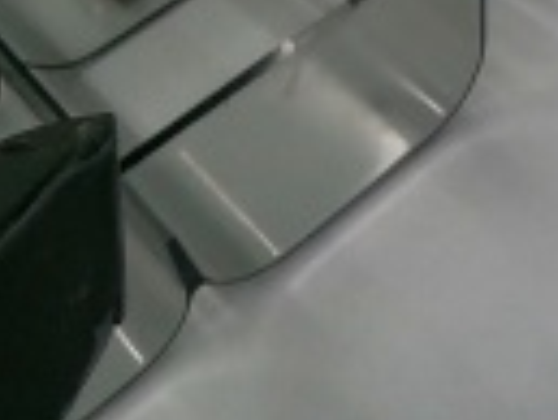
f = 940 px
the point at (110, 396) depth from viewpoint: 15.0 cm
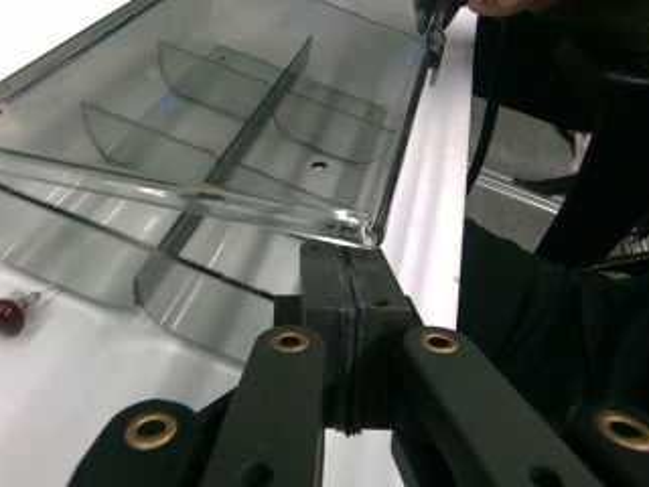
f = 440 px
the point at (499, 163) depth from viewpoint: 136.2 cm
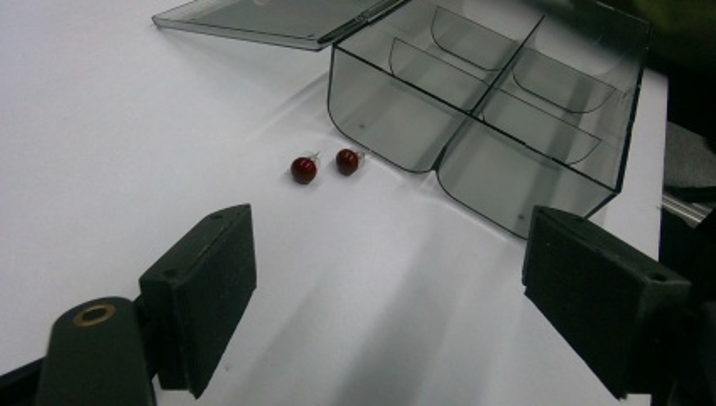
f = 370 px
the point at (438, 164) depth from viewpoint: 16.2 cm
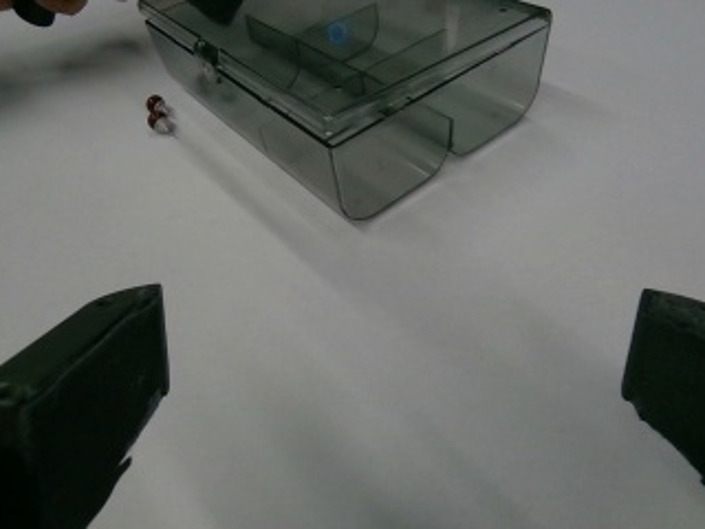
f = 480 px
the point at (139, 329) depth from viewpoint: 7.5 cm
